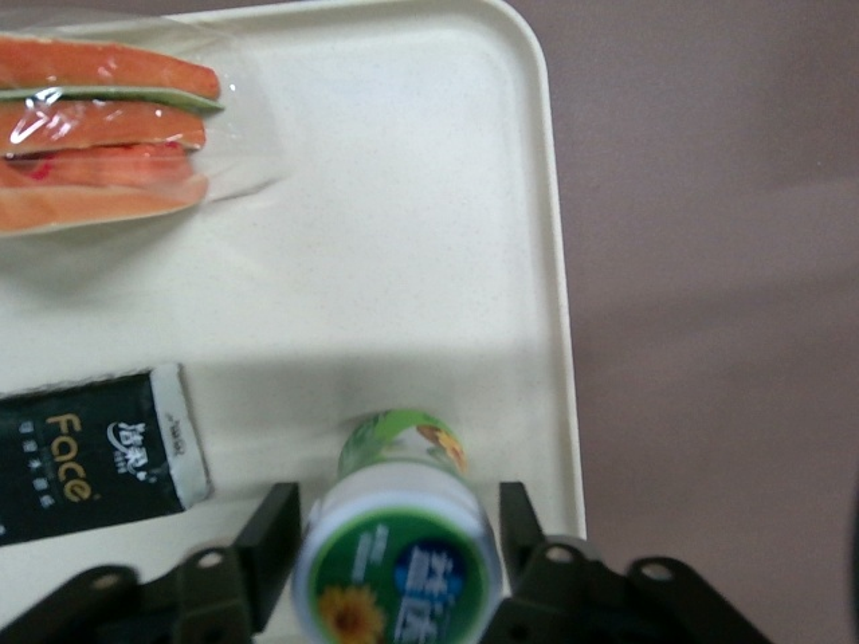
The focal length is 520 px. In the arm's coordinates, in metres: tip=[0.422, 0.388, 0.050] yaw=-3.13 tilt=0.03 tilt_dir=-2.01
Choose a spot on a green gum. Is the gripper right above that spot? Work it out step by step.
Green gum: at (397, 550)
Going straight down, the gripper lands at: (403, 500)
Gap right in the image ~ 0.000 m
Gap up in the image ~ -0.001 m
Image right, in the arm's axes = (cos(yaw), sin(yaw)) = (cos(-3.13), sin(-3.13)) = (-1.000, -0.012)
Image up, in the arm's axes = (-sin(yaw), cos(yaw)) = (0.012, -1.000)
Move = gap right * image right + gap up * image up = 0.000 * (-1.000, -0.012) + (-0.001) * (0.012, -1.000) = (0.000, 0.001) m
Goal = tip + move = (0.422, 0.388) + (0.000, 0.001) = (0.422, 0.389) m
Distance to move = sqrt(0.000**2 + 0.001**2) = 0.001 m
Lined up (within 0.02 m)? 0.001 < 0.02, so yes
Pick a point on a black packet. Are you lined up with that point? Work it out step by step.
Black packet: at (95, 455)
Going straight down, the gripper lands at: (403, 500)
Gap right in the image ~ -0.108 m
Gap up in the image ~ 0.007 m
Image right, in the arm's axes = (cos(yaw), sin(yaw)) = (cos(-3.13), sin(-3.13)) = (-1.000, -0.012)
Image up, in the arm's axes = (-sin(yaw), cos(yaw)) = (0.012, -1.000)
Move = gap right * image right + gap up * image up = -0.108 * (-1.000, -0.012) + 0.007 * (0.012, -1.000) = (0.108, -0.006) m
Goal = tip + move = (0.422, 0.388) + (0.108, -0.006) = (0.530, 0.382) m
Distance to move = sqrt(0.108**2 + (-0.006)**2) = 0.108 m
Lined up (within 0.02 m)? 0.108 >= 0.02, so no
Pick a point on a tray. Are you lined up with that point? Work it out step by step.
Tray: at (403, 254)
Going straight down, the gripper lands at: (403, 500)
Gap right in the image ~ -0.001 m
Gap up in the image ~ 0.075 m
Image right, in the arm's axes = (cos(yaw), sin(yaw)) = (cos(-3.13), sin(-3.13)) = (-1.000, -0.012)
Image up, in the arm's axes = (-sin(yaw), cos(yaw)) = (0.012, -1.000)
Move = gap right * image right + gap up * image up = -0.001 * (-1.000, -0.012) + 0.075 * (0.012, -1.000) = (0.002, -0.075) m
Goal = tip + move = (0.422, 0.388) + (0.002, -0.075) = (0.424, 0.313) m
Distance to move = sqrt(0.002**2 + (-0.075)**2) = 0.075 m
Lined up (within 0.02 m)? 0.075 >= 0.02, so no
